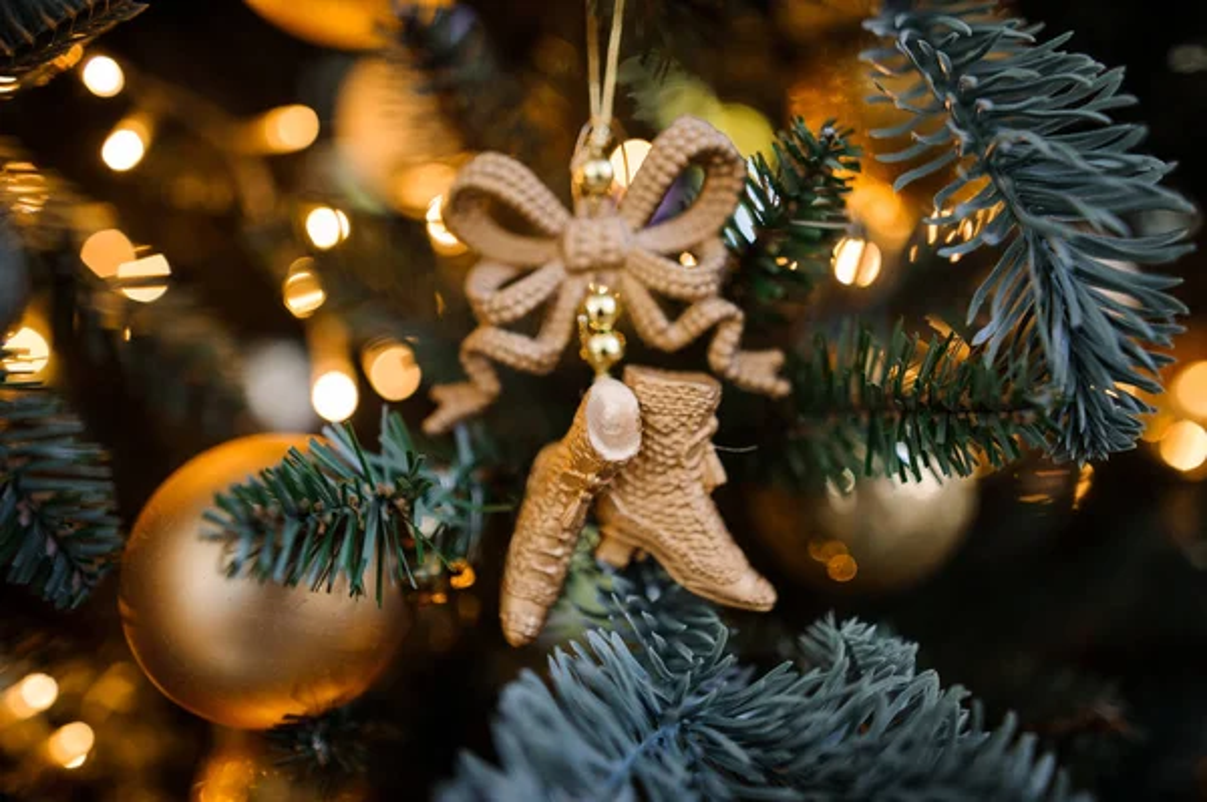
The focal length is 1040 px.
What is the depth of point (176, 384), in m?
0.32
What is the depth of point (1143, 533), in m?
0.33
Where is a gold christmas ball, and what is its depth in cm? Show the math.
Position in the image: (242, 616)
Endpoints: (143, 511), (338, 704)
Span in the image = sqrt((338 - 143)^2 + (704 - 511)^2) = 274 px
Actual span: about 6.6 cm
Depth = focal length * actual span / span in the image = 1040 * 6.6 / 274 = 25.1 cm
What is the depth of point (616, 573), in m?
0.27
